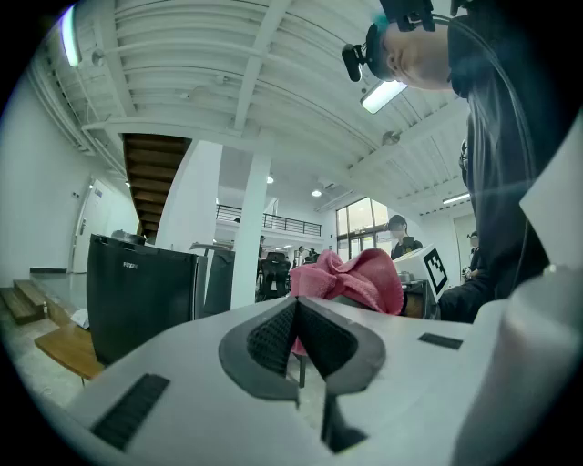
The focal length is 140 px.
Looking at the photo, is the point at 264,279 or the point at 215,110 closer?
the point at 215,110

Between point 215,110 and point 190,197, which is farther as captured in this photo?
point 190,197

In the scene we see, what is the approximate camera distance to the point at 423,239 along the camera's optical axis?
3663 mm

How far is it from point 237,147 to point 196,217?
1.50 m

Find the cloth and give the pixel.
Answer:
(350, 278)

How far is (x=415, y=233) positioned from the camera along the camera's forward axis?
386.4 cm

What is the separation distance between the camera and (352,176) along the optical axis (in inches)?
89.53

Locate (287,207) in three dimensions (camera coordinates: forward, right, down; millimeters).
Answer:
(7857, -418, -1265)

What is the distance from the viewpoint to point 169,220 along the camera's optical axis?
4.005 feet

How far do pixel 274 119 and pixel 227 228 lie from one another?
6017 mm

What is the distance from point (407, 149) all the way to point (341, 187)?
5107 mm

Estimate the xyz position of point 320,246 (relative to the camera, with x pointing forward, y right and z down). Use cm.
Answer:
(820.4, 154.7, 105.2)

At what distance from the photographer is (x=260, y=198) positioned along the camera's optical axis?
1458 mm

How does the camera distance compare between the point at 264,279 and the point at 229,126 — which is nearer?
the point at 229,126

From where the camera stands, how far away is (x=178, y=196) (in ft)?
4.35

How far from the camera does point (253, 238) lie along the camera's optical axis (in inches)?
52.86

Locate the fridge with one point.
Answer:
(137, 300)

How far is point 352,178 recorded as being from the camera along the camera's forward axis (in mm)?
2325

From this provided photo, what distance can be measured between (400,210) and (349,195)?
11.943 ft
